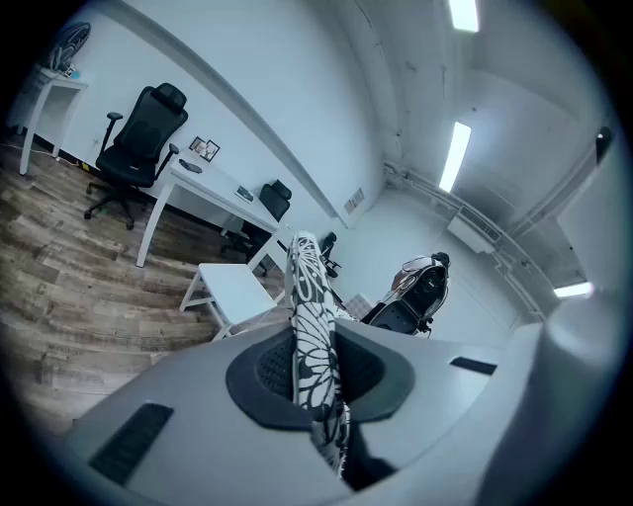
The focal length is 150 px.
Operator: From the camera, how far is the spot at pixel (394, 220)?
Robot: 303.5 cm
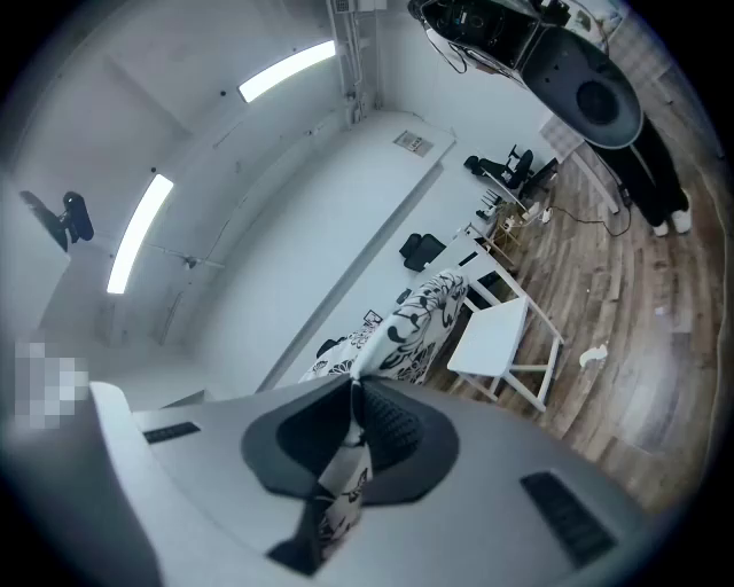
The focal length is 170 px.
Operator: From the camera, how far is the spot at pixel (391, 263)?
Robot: 208.2 cm
